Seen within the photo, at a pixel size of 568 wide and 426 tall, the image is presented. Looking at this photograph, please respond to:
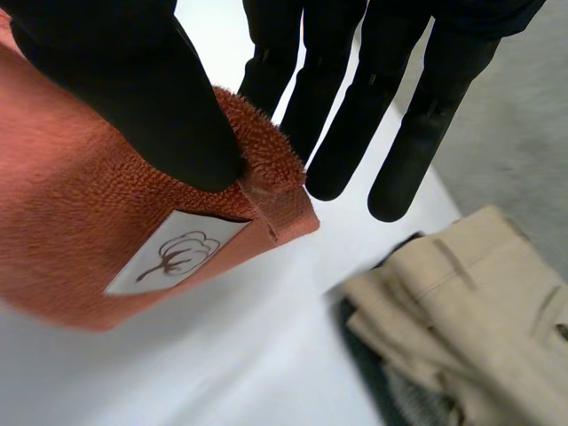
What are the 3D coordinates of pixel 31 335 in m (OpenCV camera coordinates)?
(-0.146, 0.074, 0.202)

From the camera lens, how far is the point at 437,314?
0.256m

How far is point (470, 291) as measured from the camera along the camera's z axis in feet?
0.887

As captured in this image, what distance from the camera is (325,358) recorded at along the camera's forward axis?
0.322m

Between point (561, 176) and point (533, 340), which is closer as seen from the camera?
point (533, 340)

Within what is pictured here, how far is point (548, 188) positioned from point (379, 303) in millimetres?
478

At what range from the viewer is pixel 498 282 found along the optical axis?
299mm

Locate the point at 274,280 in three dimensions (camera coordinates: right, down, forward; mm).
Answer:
(-6, 65, 323)

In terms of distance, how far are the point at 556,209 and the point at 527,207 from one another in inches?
1.55

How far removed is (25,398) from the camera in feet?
0.625

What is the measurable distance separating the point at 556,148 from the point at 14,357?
0.720 m

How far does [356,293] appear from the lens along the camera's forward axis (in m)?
0.312

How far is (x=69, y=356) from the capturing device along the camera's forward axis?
0.209 metres

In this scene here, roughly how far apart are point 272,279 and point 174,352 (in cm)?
11.0

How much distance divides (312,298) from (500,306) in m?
0.158

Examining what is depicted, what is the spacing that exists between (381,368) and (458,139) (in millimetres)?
470

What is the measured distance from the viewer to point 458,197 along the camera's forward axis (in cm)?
67.6

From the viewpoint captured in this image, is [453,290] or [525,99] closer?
[453,290]

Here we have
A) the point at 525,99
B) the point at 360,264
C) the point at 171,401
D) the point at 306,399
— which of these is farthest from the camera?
the point at 525,99

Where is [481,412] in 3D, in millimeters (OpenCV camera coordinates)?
(144, 146, 249)

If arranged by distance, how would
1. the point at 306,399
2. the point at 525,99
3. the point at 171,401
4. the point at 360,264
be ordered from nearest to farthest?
the point at 171,401
the point at 306,399
the point at 360,264
the point at 525,99

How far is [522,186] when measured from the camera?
1.981ft

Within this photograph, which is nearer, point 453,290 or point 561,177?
point 453,290
